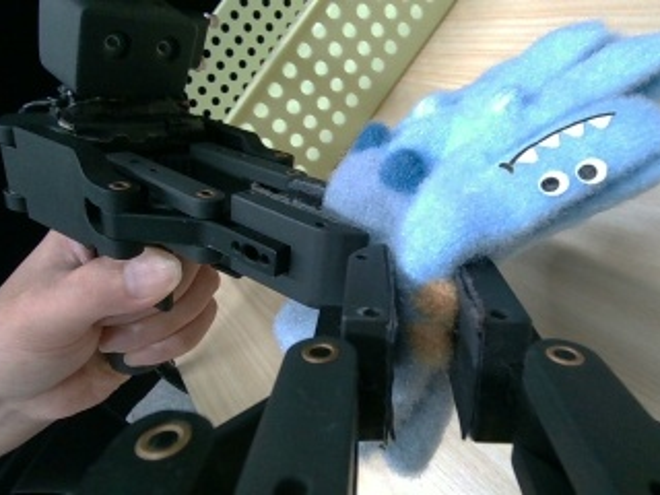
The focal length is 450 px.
What is the distance between the camera and the spot at (465, 291) in centimetres? Answer: 8.3
What is the distance between the camera and the spot at (417, 133) in centimetres? Answer: 10.5
What is the distance between the camera and the spot at (553, 89) in centimetres? Answer: 8.9
What is the distance between the camera and the spot at (417, 52) in centimetres? Answer: 31.5
What is the distance between the camera and the spot at (401, 194) in centimetres? Answer: 10.3
